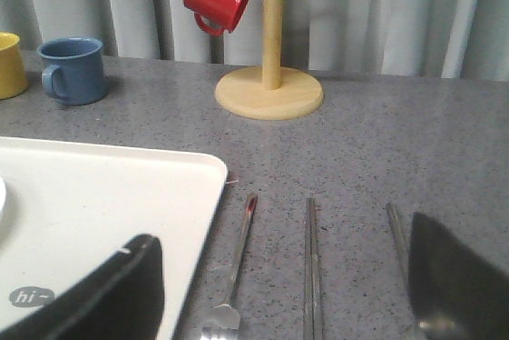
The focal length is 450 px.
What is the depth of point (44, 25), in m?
0.717
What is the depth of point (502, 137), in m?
0.538
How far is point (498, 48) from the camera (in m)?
0.673
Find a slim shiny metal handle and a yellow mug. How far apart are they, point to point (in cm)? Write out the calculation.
Slim shiny metal handle: at (251, 198), depth: about 42.3 cm
Yellow mug: at (9, 82), depth: about 58.3 cm
Offset in the image plane: about 34.8 cm
Depth offset = 58.3 - 42.3 = 16.0 cm
Total distance = sqrt(offset in the image plane^2 + depth offset^2) = sqrt(34.8^2 + 16.0^2) = 38.3 cm
